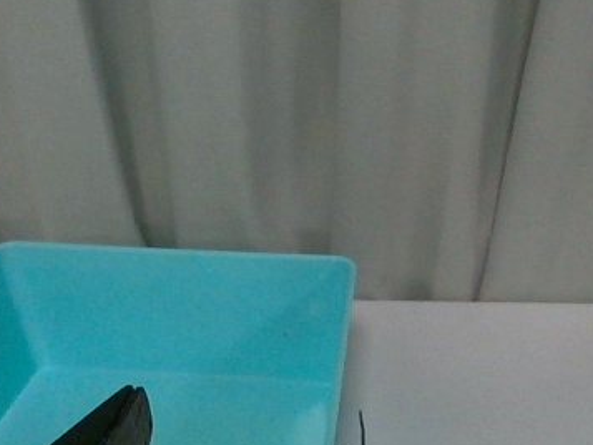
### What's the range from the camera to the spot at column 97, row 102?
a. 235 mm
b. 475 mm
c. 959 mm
b

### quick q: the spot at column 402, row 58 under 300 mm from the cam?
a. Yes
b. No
b

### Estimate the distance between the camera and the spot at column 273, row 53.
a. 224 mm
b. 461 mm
b

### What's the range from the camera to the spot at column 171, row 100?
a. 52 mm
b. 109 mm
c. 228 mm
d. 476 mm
d

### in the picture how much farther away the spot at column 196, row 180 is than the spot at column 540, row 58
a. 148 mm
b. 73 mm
b

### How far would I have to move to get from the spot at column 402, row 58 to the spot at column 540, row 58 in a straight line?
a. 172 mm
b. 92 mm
b

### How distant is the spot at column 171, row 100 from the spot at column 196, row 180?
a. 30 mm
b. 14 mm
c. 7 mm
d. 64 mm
d

